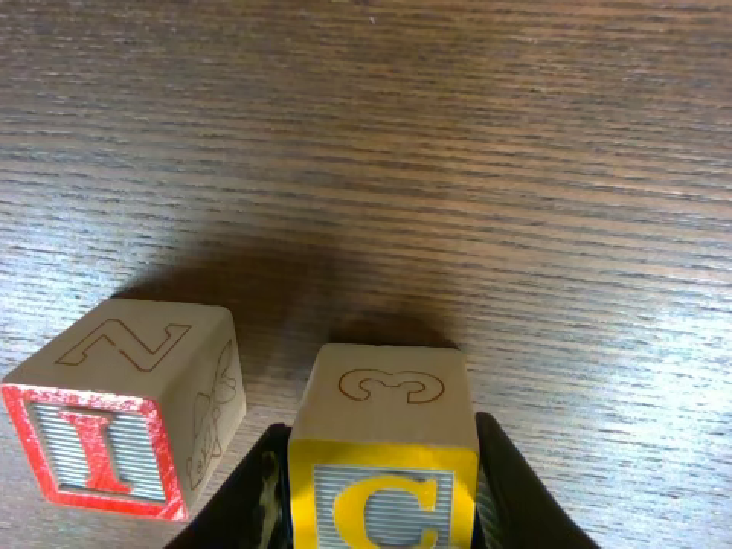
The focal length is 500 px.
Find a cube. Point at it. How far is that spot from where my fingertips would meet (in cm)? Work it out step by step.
Where the fingertips would meet: pixel (365, 450), depth ≈ 9.5 cm
Cube: pixel (127, 404), depth ≈ 8.1 cm
Forward = object depth − fingertip depth = 8.1 − 9.5 = -1.4 cm
Right of the fingertips ≈ -3.9 cm
Down from the fingertips ≈ -1.2 cm
Distance = √(forward² + right² + down²) = √((-1.4)² + (-3.9)² + (-1.2)²) = 4.3 cm
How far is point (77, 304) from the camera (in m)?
0.11
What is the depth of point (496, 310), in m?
0.10
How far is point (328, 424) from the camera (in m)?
0.08
